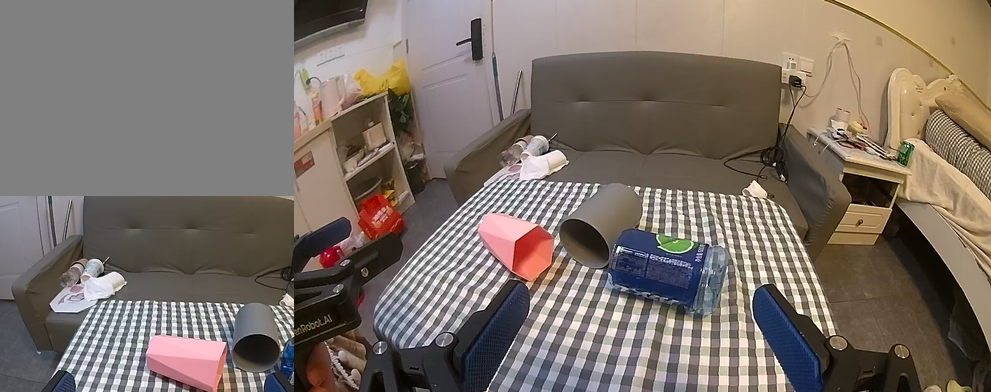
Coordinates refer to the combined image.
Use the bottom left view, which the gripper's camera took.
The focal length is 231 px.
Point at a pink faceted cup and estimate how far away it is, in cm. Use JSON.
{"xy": [187, 363], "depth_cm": 27.2}
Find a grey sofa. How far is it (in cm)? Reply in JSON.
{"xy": [189, 246], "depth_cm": 114.7}
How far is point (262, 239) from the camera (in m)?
1.117
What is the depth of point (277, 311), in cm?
46.6
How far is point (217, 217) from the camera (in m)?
1.095
